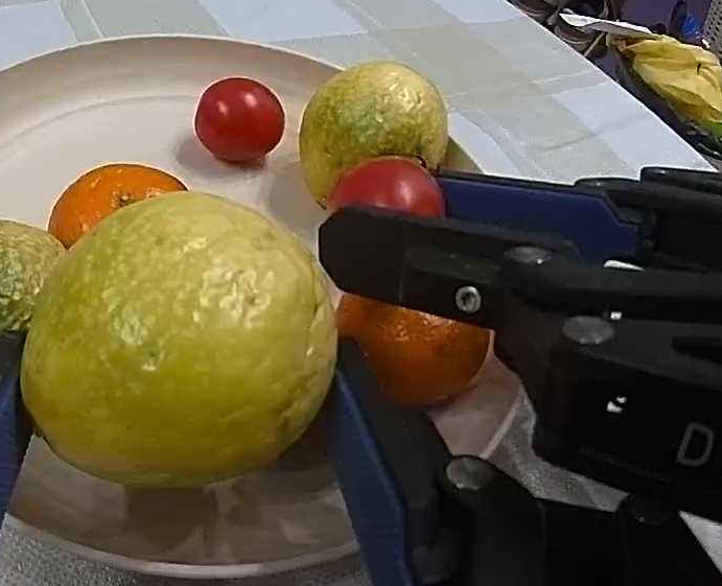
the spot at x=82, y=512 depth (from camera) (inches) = 6
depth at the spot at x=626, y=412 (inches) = 3
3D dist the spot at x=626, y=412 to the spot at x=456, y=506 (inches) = 1
